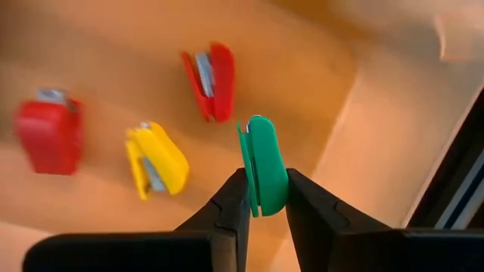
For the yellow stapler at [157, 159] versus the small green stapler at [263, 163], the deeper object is the yellow stapler.
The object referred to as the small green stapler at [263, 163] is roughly 4 centimetres long.
